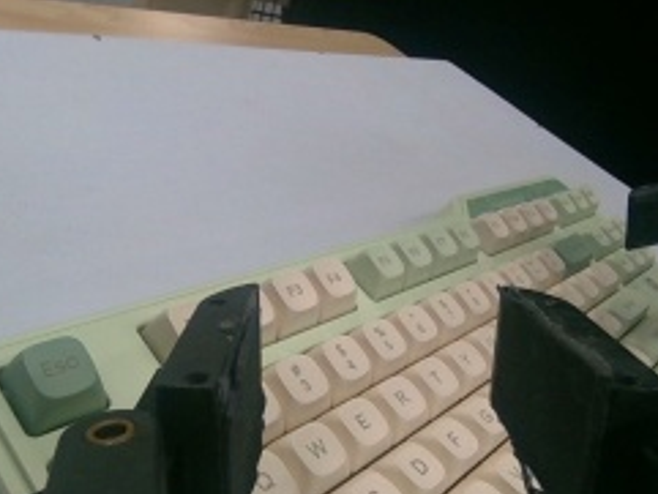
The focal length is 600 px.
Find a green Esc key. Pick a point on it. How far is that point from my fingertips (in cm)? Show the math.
Where the fingertips would meet: at (371, 336), depth ≈ 11.2 cm
Green Esc key: at (47, 383), depth ≈ 13.0 cm
Ahead = object depth - fingertip depth = 13.0 - 11.2 = 1.8 cm
Right of the fingertips ≈ -6.9 cm
Down from the fingertips ≈ 1.1 cm
Distance = √(ahead² + right² + down²) = √(1.8² + (-6.9)² + 1.1²) = 7.2 cm
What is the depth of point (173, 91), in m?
0.340
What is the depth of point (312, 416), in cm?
16.3
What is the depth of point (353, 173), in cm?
35.0
